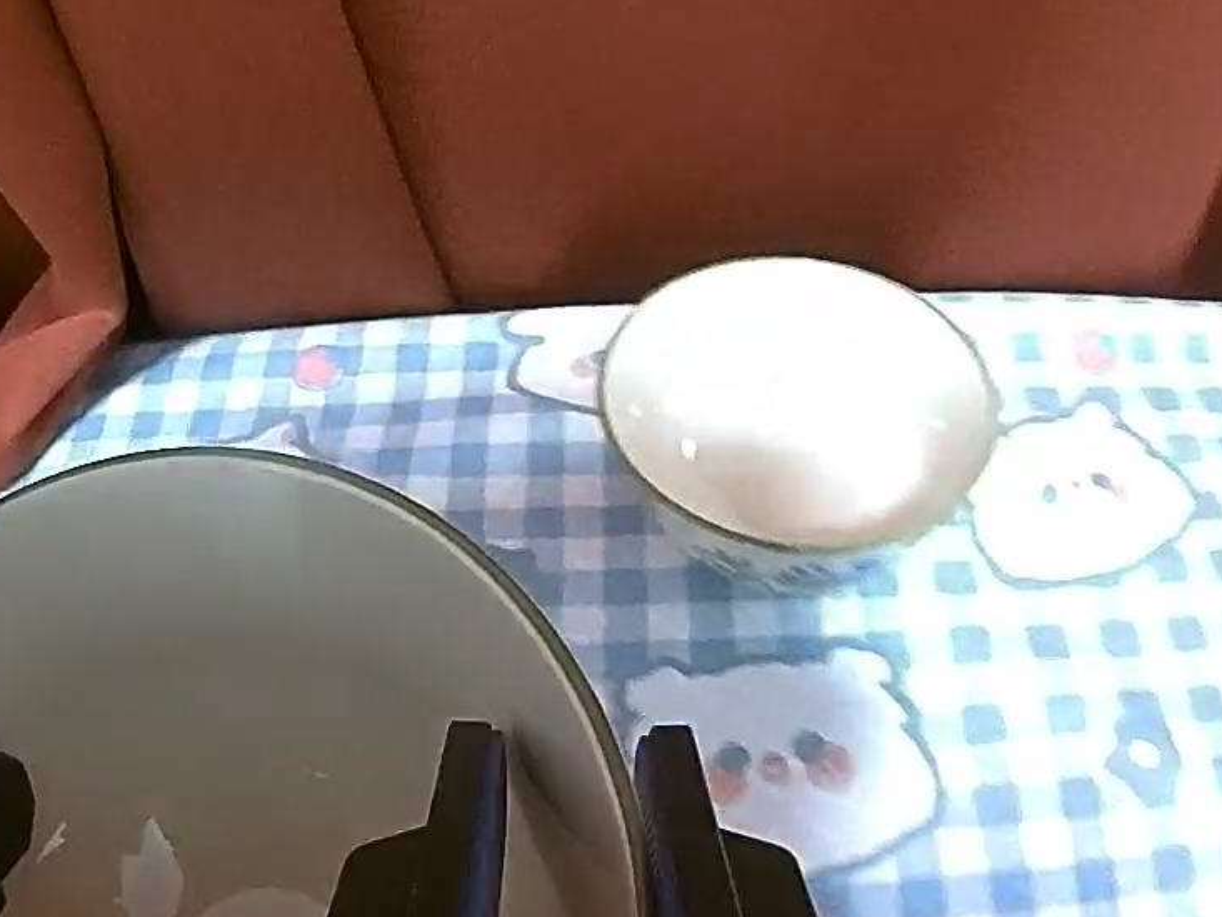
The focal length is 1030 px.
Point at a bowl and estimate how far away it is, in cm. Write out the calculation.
Location: (801, 414)
Endpoints: (700, 270), (900, 545)
Size in pixels = sqrt((900 - 700)^2 + (545 - 270)^2) = 340 px
Real size ≈ 11.4 cm
Depth = focal length * real size / size in pixels = 1030 * 11.4 / 340 = 34.5 cm
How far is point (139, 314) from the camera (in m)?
0.44
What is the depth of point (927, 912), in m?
0.27
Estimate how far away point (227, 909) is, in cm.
14.5
